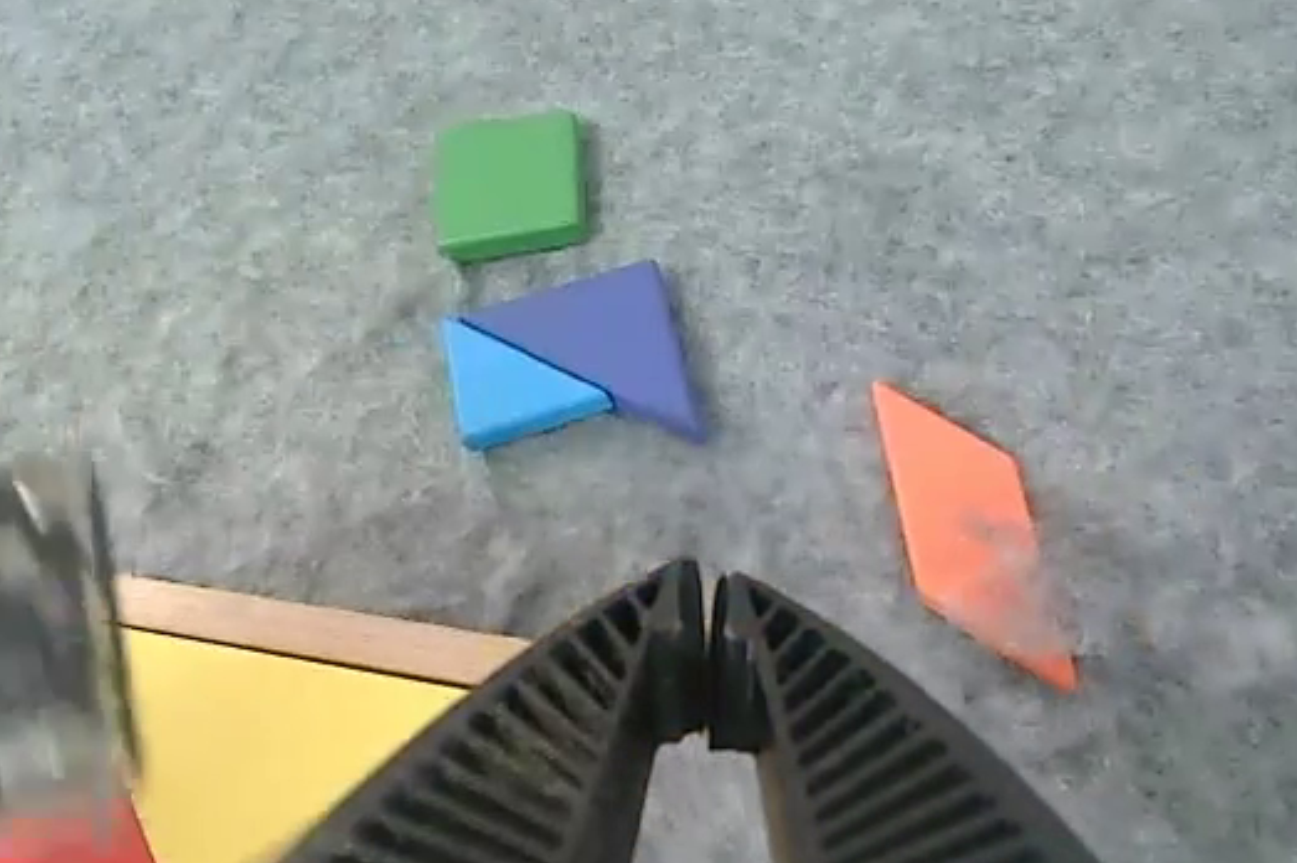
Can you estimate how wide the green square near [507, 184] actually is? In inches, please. I'd estimate 1.6 inches.
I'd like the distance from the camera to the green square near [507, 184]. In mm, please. Its depth is about 278 millimetres.
